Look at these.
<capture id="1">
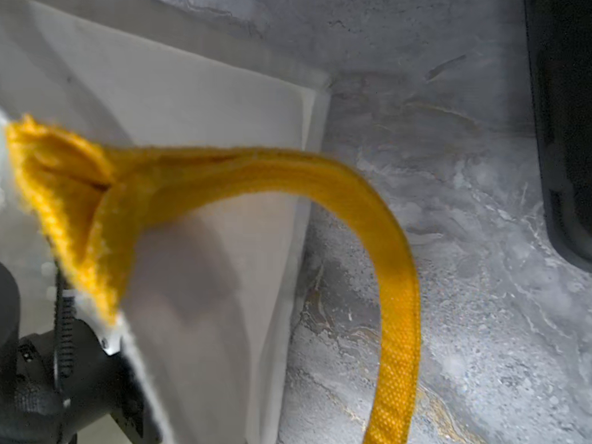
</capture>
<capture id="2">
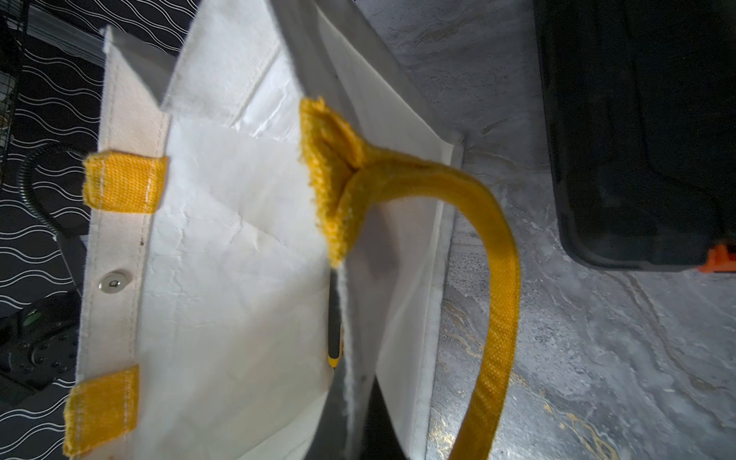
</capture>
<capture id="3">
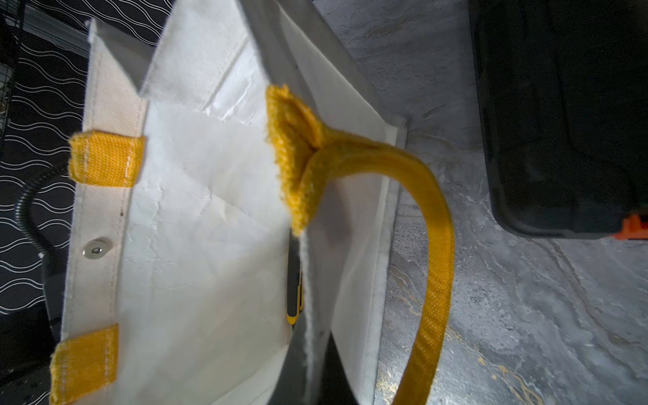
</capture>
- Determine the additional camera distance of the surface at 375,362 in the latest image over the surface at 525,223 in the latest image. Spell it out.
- one hundred nine millimetres
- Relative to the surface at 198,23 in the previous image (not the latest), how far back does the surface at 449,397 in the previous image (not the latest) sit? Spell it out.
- one hundred sixty millimetres
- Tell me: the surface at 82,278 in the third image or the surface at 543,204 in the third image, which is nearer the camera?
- the surface at 543,204 in the third image
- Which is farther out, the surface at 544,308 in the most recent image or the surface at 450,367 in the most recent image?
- the surface at 450,367 in the most recent image
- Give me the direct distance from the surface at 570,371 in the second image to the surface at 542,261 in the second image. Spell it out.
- eighty-three millimetres
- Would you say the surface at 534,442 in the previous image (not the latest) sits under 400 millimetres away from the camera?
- yep
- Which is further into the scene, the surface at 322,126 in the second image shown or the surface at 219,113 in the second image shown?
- the surface at 219,113 in the second image shown
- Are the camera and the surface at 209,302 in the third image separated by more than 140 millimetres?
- yep
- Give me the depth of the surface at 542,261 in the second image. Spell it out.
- two hundred twenty-three millimetres
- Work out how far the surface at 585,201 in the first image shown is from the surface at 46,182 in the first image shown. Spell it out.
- two hundred three millimetres
